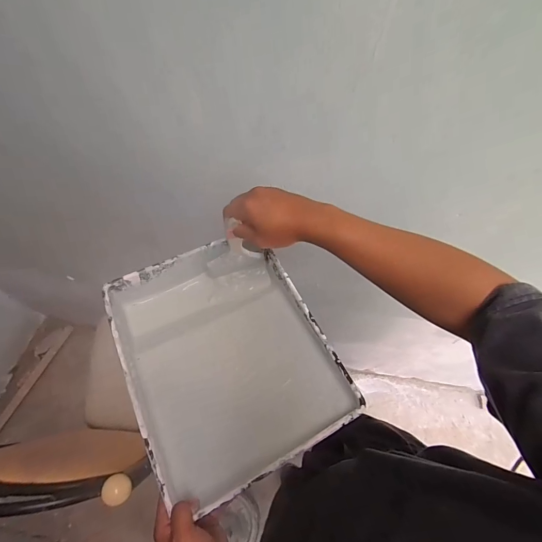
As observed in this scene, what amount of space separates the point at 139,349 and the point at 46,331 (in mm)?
1407

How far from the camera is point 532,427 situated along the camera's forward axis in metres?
0.247

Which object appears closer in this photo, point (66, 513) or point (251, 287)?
point (251, 287)

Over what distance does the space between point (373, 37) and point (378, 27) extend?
1.0 centimetres

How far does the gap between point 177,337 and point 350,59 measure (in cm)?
48.1

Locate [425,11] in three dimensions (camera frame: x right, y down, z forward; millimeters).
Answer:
(145, -245, 321)

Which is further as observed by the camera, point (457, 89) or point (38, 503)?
point (38, 503)

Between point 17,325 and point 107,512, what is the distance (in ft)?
2.868

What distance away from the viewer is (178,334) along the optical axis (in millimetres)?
595

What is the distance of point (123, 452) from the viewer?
693 millimetres

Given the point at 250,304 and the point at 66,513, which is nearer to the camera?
the point at 250,304

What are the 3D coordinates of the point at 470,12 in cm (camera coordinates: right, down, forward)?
(18.4, -23.9, 31.4)

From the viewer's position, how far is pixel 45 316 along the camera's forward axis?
1651 millimetres

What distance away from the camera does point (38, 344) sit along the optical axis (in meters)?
1.638

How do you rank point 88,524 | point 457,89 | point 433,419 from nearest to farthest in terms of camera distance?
1. point 457,89
2. point 88,524
3. point 433,419

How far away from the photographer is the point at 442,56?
358 mm

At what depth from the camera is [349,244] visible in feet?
1.291

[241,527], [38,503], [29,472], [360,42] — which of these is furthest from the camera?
[241,527]

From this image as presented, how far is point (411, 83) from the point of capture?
0.389 m

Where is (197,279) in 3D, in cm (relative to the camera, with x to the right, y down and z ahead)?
(-13.7, 1.5, 64.0)

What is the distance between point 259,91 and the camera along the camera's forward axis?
0.423 metres

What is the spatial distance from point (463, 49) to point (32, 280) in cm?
133.3

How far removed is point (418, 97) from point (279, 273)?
12.49 inches
